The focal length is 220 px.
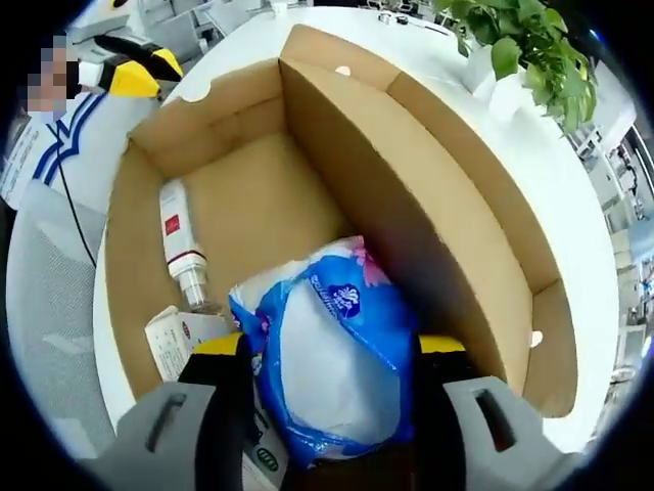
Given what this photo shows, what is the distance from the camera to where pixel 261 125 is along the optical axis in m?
0.187

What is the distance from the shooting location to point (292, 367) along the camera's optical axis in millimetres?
82

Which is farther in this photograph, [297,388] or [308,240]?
[308,240]

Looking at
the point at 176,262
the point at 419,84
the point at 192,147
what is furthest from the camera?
the point at 419,84

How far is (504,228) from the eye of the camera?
0.156 meters

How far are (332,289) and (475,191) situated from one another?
16.2 centimetres

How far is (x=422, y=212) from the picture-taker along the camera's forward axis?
0.260ft

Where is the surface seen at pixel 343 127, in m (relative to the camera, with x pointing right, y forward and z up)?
(0.009, 0.106, 0.062)

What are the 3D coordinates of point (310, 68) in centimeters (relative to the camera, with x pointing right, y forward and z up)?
(-1.5, 13.9, 14.7)

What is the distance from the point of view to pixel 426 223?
79mm

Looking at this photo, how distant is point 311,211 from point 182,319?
0.124m

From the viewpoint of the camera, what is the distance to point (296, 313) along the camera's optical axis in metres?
0.095

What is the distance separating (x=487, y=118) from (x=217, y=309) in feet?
1.524

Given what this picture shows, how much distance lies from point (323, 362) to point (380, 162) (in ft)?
0.307

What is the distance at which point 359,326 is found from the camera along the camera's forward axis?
91mm

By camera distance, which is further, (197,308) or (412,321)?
(197,308)

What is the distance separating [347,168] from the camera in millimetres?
125
